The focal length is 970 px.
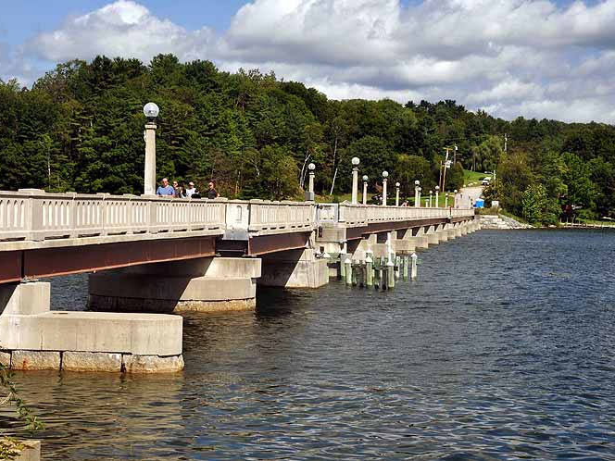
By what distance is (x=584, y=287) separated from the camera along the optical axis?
5261 centimetres

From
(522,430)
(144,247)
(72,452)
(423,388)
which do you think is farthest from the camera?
(144,247)

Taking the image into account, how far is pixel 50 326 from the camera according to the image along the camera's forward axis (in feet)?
66.7

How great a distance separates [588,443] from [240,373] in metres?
8.58

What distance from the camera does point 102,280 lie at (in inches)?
1265

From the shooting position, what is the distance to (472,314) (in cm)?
3726

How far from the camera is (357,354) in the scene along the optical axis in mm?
26346

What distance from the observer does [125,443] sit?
16.0 metres

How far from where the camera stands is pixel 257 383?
2168 cm

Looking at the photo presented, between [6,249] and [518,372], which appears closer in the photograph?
[6,249]

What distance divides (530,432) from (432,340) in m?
11.4

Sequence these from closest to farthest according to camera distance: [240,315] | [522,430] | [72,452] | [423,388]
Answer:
[72,452], [522,430], [423,388], [240,315]

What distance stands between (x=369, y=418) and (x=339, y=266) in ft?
104

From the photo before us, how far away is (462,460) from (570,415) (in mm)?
4506

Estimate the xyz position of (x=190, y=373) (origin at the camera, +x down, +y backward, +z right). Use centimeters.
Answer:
(329, -2224, -269)

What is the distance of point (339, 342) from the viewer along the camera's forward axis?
2848 cm

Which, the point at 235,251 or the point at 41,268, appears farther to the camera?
the point at 235,251

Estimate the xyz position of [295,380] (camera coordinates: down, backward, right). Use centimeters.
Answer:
(344, -2214, -26)

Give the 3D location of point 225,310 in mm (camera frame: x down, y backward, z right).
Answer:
(2771, -33470, -2835)

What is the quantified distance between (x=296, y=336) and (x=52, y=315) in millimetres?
10242

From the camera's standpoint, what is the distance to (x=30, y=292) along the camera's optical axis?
66.3 ft

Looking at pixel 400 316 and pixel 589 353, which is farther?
pixel 400 316

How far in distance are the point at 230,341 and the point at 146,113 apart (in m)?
6.80
